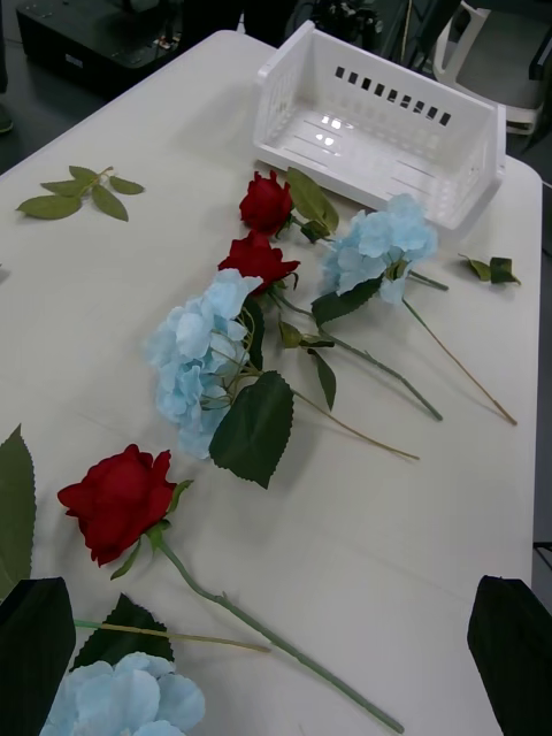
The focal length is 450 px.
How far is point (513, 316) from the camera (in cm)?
64.1
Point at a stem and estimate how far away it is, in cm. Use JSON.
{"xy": [163, 545], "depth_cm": 36.5}
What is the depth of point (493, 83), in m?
1.764
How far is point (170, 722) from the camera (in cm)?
26.3
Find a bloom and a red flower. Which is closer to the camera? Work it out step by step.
Bloom: pixel (255, 254), depth ~ 49.6 cm
Red flower: pixel (115, 501), depth ~ 32.5 cm
Depths: 32.5 < 49.6
Answer: red flower
